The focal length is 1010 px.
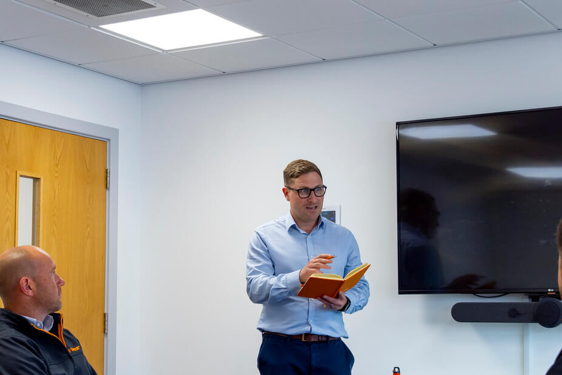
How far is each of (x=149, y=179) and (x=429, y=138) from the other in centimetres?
192

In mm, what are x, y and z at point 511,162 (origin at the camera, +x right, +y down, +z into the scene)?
(1197, -131, 5428)

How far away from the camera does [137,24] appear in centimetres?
524

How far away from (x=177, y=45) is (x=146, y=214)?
138 centimetres

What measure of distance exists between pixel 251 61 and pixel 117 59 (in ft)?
2.60

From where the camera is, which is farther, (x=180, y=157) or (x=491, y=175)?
(x=180, y=157)

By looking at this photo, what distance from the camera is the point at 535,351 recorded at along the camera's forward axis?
5.36 meters

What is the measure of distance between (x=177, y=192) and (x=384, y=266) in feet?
4.83

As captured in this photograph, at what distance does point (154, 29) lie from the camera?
5348mm

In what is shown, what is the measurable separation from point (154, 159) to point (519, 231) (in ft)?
7.94

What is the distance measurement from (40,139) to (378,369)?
91.8 inches

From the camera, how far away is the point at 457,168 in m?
5.56

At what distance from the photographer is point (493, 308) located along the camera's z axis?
5354 millimetres

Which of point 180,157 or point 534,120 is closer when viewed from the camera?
point 534,120

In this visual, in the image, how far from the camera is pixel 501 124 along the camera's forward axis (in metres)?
5.48

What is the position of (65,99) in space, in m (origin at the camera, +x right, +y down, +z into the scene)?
(-1.28, -0.53, 5.96)

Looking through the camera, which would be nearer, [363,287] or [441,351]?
[363,287]

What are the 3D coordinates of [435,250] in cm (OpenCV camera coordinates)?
(83, 34, 557)

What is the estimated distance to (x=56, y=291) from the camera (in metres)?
3.29

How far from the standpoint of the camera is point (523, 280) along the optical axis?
209 inches

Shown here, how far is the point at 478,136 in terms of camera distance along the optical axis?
5.53m
